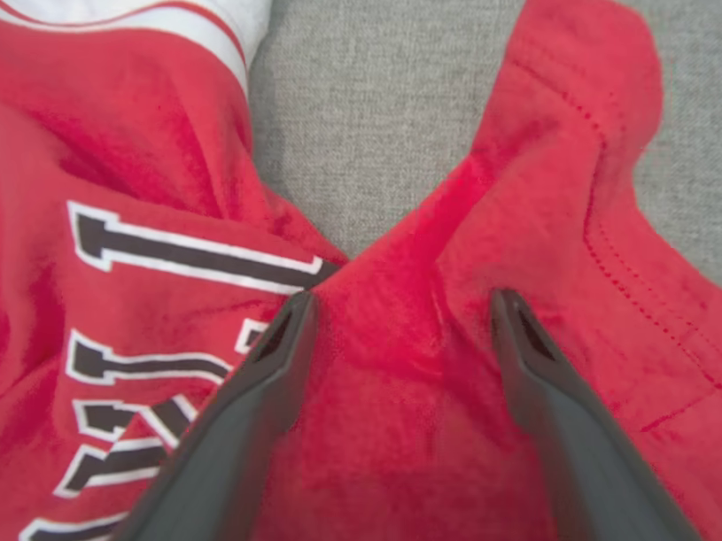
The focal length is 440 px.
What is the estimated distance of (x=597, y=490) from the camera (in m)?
0.061

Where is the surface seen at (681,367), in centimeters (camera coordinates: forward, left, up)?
(10.0, -7.7, -2.4)

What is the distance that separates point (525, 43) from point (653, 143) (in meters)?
0.043

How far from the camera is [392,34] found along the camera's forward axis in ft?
0.427

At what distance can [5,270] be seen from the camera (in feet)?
0.344

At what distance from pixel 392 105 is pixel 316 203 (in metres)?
0.036

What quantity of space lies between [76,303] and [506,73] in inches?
4.64

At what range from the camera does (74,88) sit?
110 millimetres

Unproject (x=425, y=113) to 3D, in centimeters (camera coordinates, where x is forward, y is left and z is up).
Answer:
(12.5, -1.9, 4.5)

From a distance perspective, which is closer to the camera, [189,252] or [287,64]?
[189,252]

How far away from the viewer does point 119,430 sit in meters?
0.109

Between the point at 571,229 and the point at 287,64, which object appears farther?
the point at 287,64

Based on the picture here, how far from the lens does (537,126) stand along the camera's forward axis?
10.5 centimetres

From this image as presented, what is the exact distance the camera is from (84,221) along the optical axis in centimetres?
9.6

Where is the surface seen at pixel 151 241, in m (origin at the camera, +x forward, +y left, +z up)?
(0.098, 0.046, 0.006)

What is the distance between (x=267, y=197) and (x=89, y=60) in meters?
0.058

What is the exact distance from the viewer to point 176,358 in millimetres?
107

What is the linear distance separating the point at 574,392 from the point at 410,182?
0.071 m

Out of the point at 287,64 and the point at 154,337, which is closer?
the point at 154,337

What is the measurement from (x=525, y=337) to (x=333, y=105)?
3.44 inches

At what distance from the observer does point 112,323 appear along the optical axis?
0.333 feet
